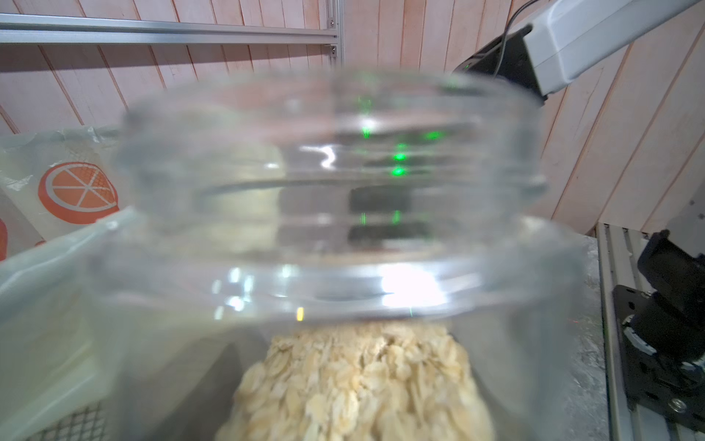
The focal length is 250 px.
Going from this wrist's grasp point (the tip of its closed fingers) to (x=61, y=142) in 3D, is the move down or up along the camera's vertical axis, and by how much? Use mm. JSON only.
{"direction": "up", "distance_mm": 115}

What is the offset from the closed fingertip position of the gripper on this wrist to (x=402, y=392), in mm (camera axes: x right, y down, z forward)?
(12, -16, -42)

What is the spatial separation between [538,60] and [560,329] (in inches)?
13.51

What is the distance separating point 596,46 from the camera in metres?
0.181

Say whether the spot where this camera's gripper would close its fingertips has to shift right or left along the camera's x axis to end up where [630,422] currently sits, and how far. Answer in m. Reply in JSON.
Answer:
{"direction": "right", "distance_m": 0.308}

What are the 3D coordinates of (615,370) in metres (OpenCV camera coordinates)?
(0.336, 0.168, 0.306)

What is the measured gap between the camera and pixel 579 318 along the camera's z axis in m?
0.367

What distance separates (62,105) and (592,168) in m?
0.985

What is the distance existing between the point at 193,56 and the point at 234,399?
2.055 ft

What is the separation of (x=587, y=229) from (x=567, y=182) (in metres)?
0.117

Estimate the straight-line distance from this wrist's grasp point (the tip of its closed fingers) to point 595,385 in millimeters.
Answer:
382

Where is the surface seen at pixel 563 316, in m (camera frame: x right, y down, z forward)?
(0.328, 0.127, 0.371)

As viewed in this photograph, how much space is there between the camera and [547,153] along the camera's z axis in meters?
0.570

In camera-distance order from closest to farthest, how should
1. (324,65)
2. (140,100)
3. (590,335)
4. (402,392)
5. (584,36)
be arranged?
1. (402,392)
2. (584,36)
3. (590,335)
4. (140,100)
5. (324,65)

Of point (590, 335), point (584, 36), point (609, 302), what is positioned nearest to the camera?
point (584, 36)

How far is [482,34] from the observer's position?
0.540 metres

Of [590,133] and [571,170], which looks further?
[571,170]

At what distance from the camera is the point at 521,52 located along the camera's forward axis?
0.198 metres

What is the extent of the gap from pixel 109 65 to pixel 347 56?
1.841 ft

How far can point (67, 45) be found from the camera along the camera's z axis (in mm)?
368

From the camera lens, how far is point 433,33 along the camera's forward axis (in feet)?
1.942

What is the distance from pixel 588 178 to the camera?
54.3cm

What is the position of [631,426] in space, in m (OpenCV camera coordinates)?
(0.305, 0.200, 0.262)

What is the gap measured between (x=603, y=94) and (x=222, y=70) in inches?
30.56

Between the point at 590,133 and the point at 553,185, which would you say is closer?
the point at 590,133

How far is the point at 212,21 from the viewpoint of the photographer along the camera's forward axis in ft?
1.648

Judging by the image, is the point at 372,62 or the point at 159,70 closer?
the point at 159,70
